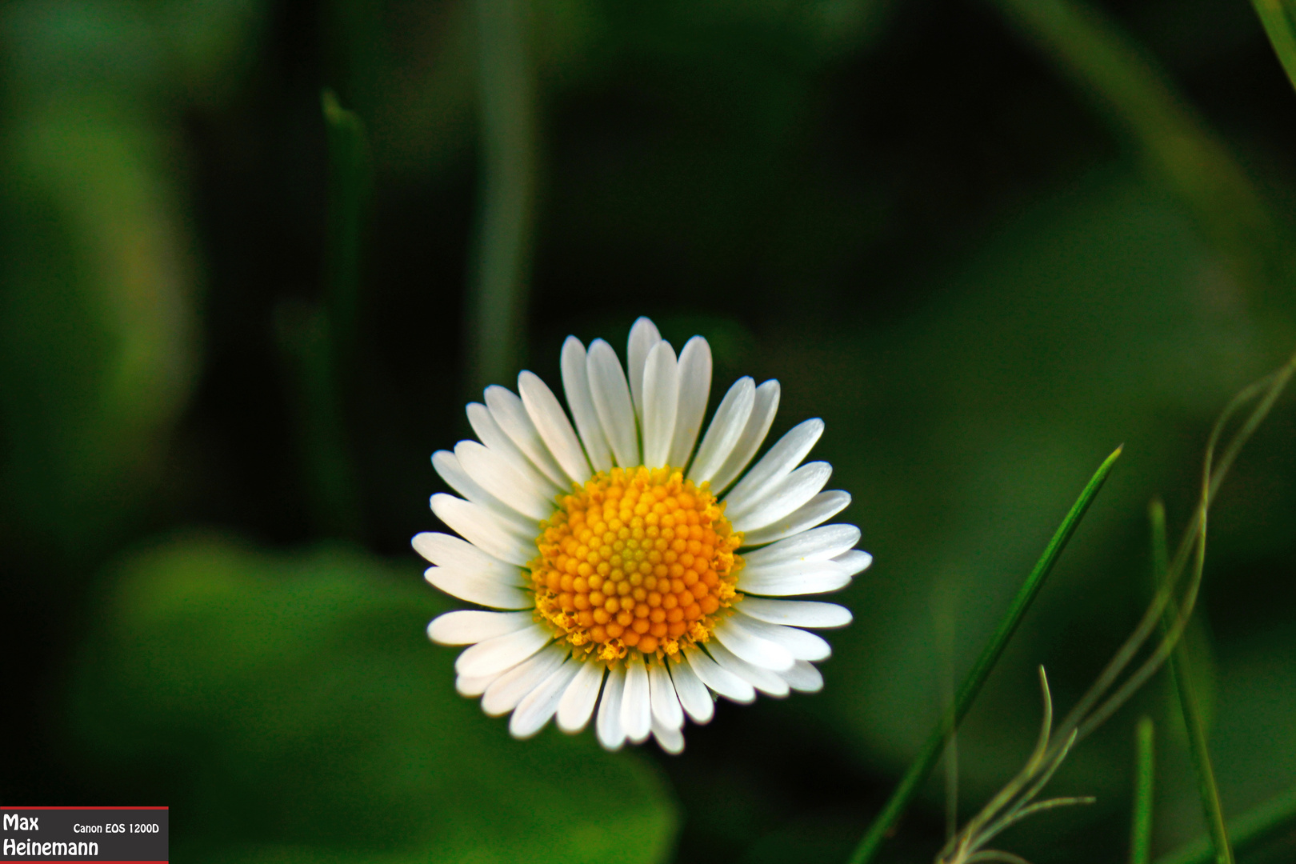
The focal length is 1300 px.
I'd like to know the width of the daisy flower. Answer in cm. Format: JSON
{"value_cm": 2.0}
How far into the scene is the daisy flower, counting from the camera? Answer in cm. Format: JSON
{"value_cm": 5.9}
